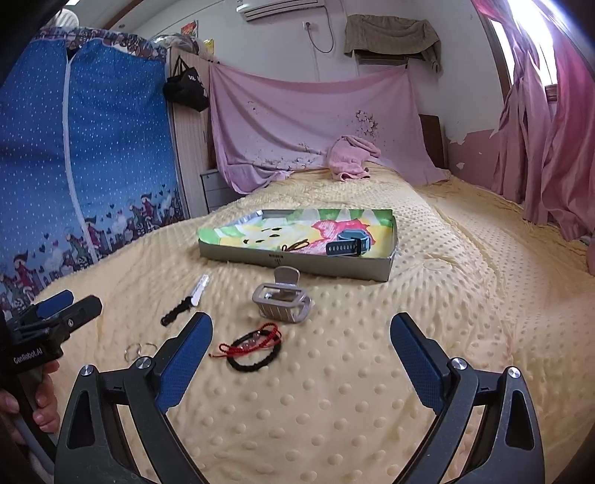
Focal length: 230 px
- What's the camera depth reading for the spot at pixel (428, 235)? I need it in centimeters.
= 42.1
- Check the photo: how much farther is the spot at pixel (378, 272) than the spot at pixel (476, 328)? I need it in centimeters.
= 10.1
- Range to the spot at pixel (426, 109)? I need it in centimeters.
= 140.8
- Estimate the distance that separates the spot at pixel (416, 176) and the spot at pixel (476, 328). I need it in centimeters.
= 143.5
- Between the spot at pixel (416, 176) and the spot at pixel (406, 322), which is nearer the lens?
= spot at pixel (406, 322)
